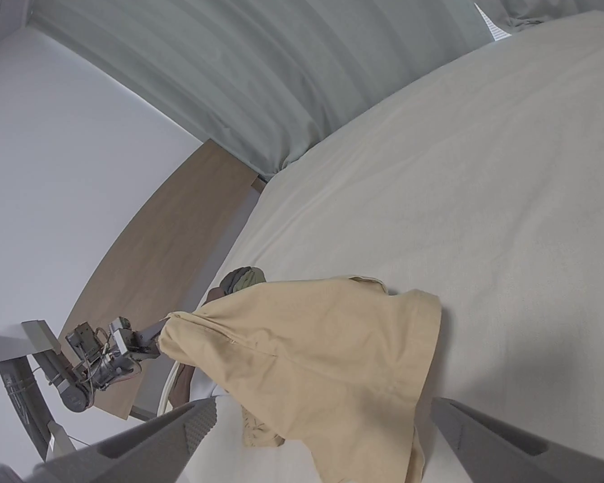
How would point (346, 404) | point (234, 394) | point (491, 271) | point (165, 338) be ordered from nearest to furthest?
point (346, 404), point (491, 271), point (234, 394), point (165, 338)

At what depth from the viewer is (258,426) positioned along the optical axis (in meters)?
0.282

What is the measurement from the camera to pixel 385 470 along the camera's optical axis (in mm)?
125

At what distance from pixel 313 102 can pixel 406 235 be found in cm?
106.9

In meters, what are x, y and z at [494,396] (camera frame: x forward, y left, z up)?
(0.126, -0.157, -0.120)

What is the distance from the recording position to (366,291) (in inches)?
7.95

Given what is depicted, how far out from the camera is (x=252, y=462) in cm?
26.0

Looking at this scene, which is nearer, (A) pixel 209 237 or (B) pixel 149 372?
(B) pixel 149 372

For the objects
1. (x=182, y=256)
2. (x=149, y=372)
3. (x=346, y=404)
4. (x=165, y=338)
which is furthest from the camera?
(x=182, y=256)

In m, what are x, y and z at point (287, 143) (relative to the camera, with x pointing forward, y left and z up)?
(1.343, 0.090, 0.569)

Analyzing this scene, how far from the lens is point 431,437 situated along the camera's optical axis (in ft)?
0.458

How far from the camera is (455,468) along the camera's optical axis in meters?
0.107

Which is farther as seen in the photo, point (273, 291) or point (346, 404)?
point (273, 291)

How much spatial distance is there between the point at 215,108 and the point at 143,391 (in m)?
1.472

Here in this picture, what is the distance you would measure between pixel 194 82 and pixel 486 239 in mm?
1527

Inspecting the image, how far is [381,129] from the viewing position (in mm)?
700

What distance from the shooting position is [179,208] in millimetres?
1154

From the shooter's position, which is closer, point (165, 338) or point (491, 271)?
point (491, 271)

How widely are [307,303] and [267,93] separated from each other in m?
1.242

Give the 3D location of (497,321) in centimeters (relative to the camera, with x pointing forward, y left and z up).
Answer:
(16.2, -17.9, -6.7)

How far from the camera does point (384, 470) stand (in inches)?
4.92

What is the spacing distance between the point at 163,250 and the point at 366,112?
112.6 cm

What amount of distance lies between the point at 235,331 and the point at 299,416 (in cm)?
16.6
